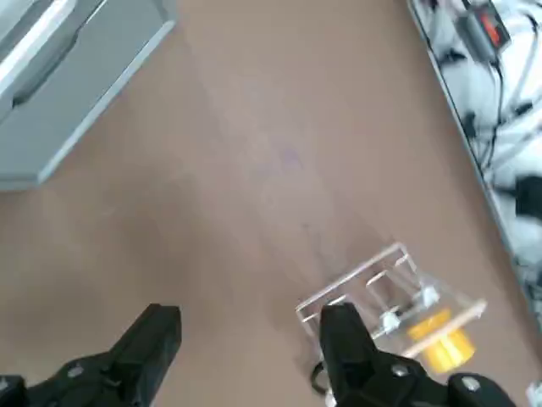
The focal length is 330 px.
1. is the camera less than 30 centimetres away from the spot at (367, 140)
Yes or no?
no
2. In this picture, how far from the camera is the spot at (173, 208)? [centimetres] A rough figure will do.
55 centimetres
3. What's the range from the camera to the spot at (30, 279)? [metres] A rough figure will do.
0.54 metres
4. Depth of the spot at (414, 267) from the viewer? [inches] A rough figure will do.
24 inches
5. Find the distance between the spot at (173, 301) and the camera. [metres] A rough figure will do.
0.57 metres
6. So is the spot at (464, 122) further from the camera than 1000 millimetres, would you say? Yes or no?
no
